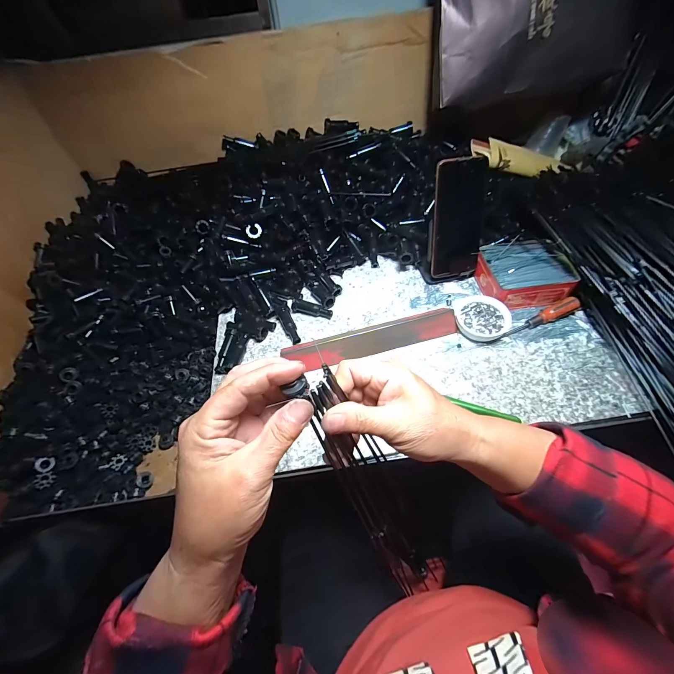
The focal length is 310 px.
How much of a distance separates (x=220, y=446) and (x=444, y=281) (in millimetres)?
464

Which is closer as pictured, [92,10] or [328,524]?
[328,524]

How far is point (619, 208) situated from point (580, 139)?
0.26 metres

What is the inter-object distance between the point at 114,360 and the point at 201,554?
1.249 feet

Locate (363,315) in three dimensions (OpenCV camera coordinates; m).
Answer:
(0.042, -0.035, 0.505)

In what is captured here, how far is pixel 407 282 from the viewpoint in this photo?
0.54 m

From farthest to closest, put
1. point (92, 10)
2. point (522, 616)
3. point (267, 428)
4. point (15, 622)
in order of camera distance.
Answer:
point (92, 10), point (15, 622), point (522, 616), point (267, 428)

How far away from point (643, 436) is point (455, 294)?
0.29 metres

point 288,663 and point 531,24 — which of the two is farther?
point 531,24

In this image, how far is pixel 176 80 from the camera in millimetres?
534

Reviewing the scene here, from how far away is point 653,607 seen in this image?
8.92 inches

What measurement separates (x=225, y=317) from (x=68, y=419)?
0.801 feet

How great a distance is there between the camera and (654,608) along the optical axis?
22.6cm

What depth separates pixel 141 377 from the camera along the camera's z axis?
0.44 m

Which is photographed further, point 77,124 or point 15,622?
point 77,124

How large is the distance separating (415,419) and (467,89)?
55.1cm

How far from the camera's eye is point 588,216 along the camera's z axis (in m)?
0.46

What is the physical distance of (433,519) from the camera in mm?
549

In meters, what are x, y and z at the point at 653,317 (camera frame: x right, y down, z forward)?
(0.395, -0.025, 0.390)

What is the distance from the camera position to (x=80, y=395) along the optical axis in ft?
1.36

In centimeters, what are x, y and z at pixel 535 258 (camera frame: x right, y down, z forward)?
(31.3, -12.4, 49.4)

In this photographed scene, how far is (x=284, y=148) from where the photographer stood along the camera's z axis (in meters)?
0.59

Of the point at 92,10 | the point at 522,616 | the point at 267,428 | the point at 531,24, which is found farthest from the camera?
the point at 92,10
